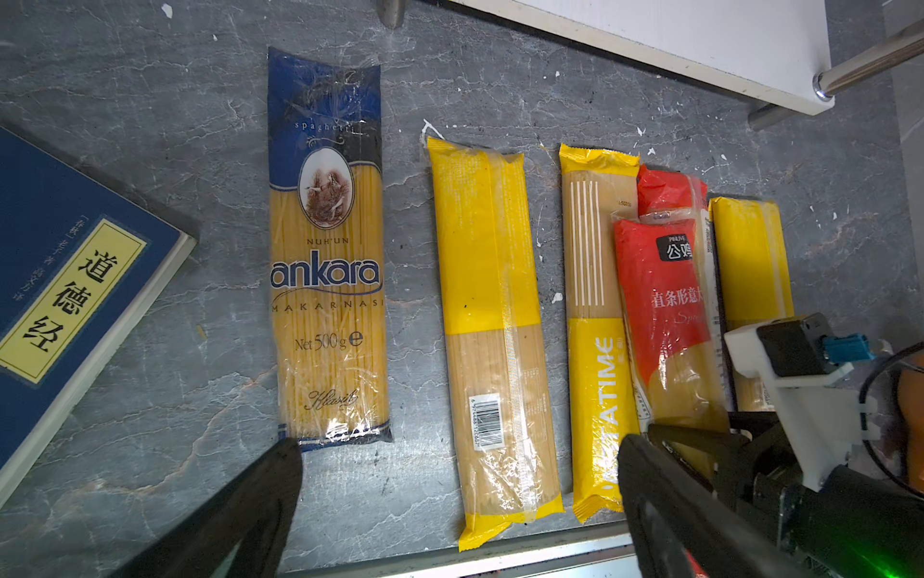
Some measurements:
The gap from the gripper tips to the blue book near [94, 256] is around 26.0 cm.
